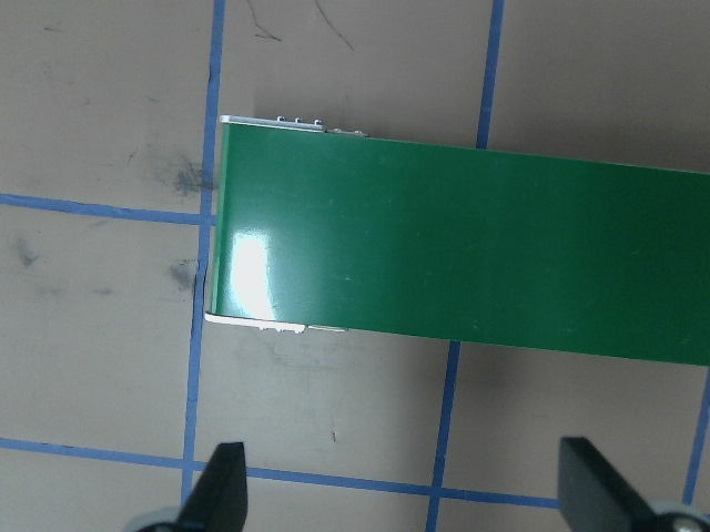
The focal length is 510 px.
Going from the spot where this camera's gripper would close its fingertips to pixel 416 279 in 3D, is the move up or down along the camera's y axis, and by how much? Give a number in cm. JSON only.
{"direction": "up", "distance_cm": 4.7}

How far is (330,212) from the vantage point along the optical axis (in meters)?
0.402

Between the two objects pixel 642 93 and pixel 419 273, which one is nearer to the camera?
pixel 419 273

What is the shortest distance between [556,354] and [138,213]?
408 mm

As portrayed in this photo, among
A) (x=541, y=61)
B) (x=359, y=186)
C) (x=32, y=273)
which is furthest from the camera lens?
(x=32, y=273)

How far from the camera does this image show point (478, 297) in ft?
1.330

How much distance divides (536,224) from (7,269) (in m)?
0.477

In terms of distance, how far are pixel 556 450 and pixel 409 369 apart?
0.160m

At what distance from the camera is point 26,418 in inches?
19.52

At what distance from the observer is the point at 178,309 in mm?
481

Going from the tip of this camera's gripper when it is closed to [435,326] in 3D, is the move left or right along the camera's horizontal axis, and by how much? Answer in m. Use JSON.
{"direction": "right", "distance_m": 0.048}

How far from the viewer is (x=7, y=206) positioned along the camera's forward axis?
474 mm

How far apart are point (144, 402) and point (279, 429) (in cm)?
13.1

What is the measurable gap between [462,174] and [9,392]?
1.544ft

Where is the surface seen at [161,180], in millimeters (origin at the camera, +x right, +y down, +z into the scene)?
(-181, -78, 468)

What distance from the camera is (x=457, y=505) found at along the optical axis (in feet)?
1.626

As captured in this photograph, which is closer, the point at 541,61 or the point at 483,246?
the point at 483,246

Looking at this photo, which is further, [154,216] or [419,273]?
[154,216]

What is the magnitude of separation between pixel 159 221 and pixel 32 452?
26.4cm

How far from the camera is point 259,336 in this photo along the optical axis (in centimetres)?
48.2

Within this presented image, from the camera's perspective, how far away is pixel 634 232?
399 mm

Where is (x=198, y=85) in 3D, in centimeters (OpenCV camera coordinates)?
(-14.5, -16.0, 45.9)

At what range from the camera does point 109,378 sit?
0.490 meters

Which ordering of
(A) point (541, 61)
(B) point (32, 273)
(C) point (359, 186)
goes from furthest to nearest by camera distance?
(B) point (32, 273)
(A) point (541, 61)
(C) point (359, 186)

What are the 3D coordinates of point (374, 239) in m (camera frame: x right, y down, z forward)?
(0.011, -0.020, 0.403)

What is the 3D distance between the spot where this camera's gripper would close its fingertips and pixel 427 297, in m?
0.251

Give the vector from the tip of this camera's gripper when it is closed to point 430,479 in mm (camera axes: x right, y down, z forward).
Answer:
(56, 148, 333)
